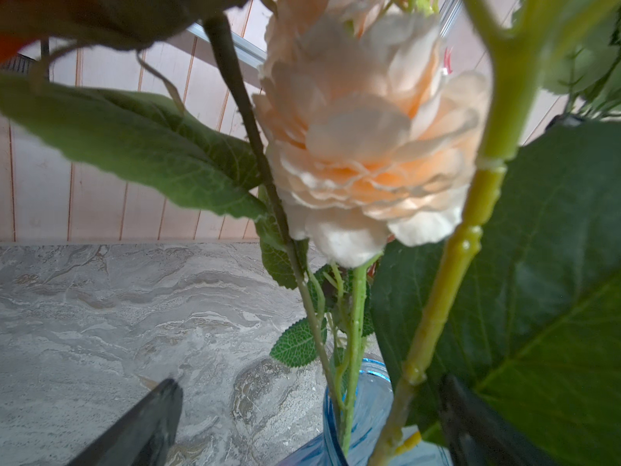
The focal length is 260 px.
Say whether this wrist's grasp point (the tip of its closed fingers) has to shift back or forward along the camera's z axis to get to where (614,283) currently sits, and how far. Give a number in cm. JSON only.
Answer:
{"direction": "back", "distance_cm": 2.5}

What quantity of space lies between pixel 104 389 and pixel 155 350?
0.069 meters

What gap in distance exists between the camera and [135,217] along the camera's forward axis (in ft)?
1.710

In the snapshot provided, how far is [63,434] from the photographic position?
0.255 meters

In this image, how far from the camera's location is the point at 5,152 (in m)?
0.366

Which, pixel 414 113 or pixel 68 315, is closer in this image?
pixel 414 113

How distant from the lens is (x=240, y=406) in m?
0.352

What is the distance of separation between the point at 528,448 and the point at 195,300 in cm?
48.0

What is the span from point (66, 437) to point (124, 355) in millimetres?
94

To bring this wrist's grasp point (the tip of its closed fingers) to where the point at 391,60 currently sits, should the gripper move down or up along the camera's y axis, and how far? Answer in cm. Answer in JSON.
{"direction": "up", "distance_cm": 9.1}

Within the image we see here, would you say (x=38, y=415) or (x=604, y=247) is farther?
(x=38, y=415)

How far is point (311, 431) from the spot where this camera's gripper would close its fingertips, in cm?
34.7

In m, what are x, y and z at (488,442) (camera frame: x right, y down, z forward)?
(0.046, 0.051, 0.066)

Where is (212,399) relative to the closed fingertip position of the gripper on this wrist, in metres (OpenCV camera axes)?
(-0.130, 0.155, 0.251)

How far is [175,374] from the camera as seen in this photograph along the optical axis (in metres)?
0.346

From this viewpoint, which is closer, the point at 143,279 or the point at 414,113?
the point at 414,113

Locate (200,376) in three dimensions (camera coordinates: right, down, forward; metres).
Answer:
(-0.155, 0.188, 0.359)

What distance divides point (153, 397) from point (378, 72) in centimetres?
10.7

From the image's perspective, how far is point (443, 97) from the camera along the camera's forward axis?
0.066 m

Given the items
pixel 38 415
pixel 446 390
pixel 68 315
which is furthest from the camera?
pixel 68 315

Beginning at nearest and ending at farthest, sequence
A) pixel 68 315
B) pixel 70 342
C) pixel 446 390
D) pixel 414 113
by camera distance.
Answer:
pixel 414 113, pixel 446 390, pixel 70 342, pixel 68 315

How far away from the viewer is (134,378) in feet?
1.058

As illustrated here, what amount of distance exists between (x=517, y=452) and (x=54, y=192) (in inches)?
23.58

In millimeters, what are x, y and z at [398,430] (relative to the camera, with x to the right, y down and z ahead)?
(34, 72, 99)

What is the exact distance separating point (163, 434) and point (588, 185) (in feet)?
0.466

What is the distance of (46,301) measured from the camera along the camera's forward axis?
34.8 cm

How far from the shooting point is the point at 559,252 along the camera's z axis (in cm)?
7.4
